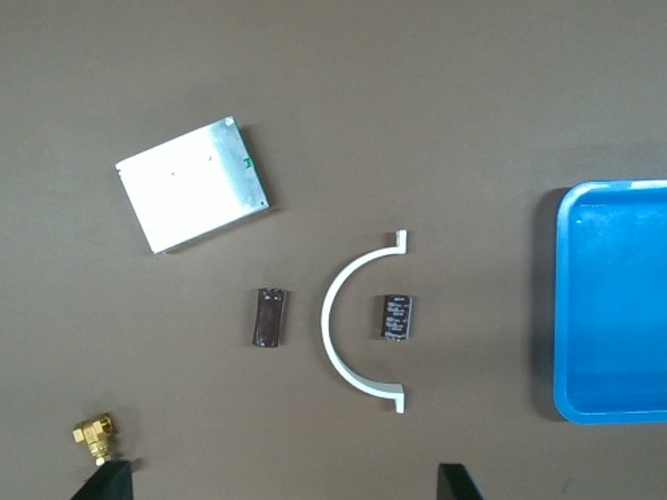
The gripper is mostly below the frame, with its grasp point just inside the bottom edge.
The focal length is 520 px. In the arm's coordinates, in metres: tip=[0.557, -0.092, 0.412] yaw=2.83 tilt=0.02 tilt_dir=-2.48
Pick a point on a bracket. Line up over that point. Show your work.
Bracket: pixel (328, 322)
Going straight down, the gripper lands at: (304, 324)
Offset right in the picture ≈ 0.026 m
Offset up in the picture ≈ 0.001 m
Picture right, in the arm's axes = (cos(yaw), sin(yaw)) = (cos(2.83), sin(2.83)) = (-0.952, 0.307)
Picture up, in the arm's axes = (-sin(yaw), cos(yaw)) = (-0.307, -0.952)
Move = offset right · picture right + offset up · picture up = 0.026 · (-0.952, 0.307) + 0.001 · (-0.307, -0.952) = (-0.025, 0.007) m
New position = tip + move = (0.557, -0.092) + (-0.025, 0.007) = (0.532, -0.085) m
Distance to move = √((-0.025)² + 0.007²) = 0.026 m
Lined up before the move (within 0.02 m)? 0.026 ≥ 0.02, so no
